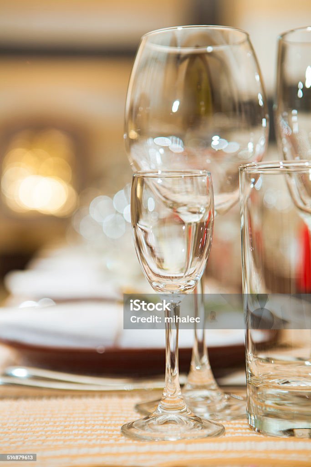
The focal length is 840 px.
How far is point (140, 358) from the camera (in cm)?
51.1
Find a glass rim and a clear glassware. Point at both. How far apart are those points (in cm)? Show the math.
Glass rim: at (199, 47), depth ≈ 50.2 cm
Clear glassware: at (197, 132), depth ≈ 49.7 cm
Difference in the image plane ≈ 5.1 cm
Depth difference = 50.2 − 49.7 = 0.5 cm
Straight-line distance = √(difference in the image plane² + depth difference²) = √(5.1² + 0.5²) = 5.1 cm
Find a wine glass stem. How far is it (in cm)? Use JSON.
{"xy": [172, 364], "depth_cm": 42.2}
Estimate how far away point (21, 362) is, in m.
0.522
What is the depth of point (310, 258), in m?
0.417
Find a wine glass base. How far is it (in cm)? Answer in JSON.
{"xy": [206, 406], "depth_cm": 46.2}
